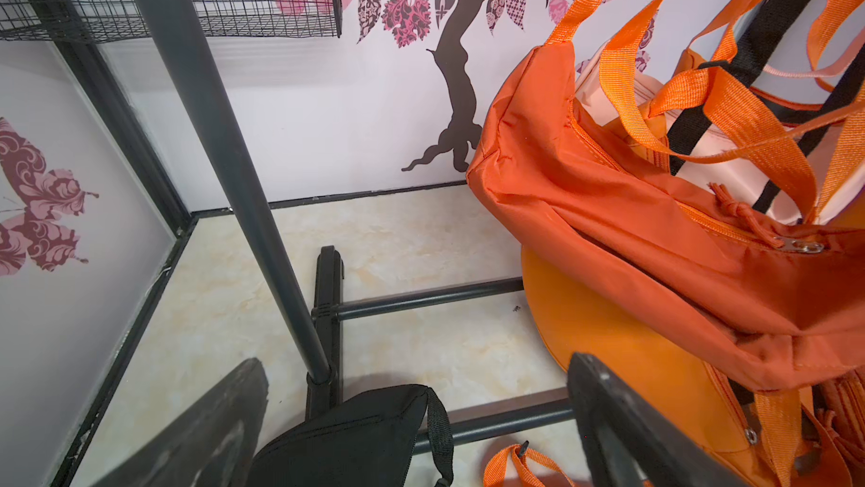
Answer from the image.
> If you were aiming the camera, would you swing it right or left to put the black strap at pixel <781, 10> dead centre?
right
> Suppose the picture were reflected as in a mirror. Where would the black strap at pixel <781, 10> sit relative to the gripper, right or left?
left
